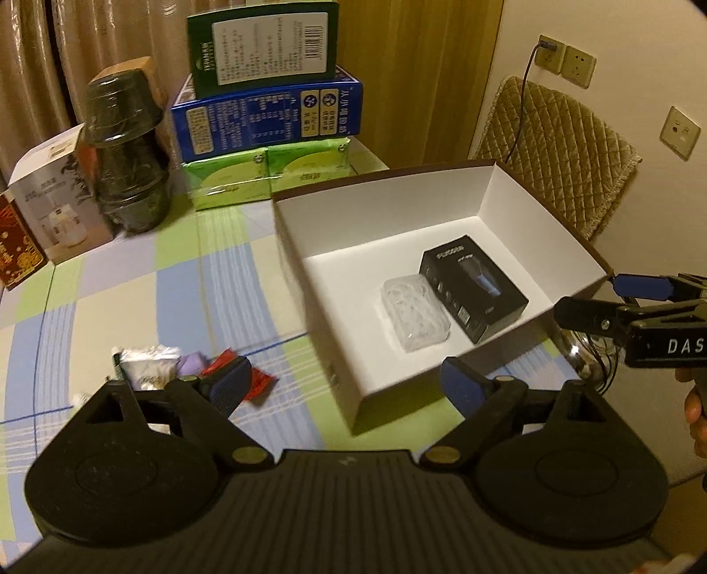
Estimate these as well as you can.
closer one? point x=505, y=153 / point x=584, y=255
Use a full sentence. Of point x=505, y=153 and point x=584, y=255, the one in front from the camera's view is point x=584, y=255.
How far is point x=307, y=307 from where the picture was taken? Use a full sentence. The z-distance from the camera to point x=307, y=307 is 29.5 centimetres.
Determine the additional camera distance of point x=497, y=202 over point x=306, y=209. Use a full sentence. Measured from the camera, point x=497, y=202 sits behind point x=306, y=209 by 8.7 centimetres.
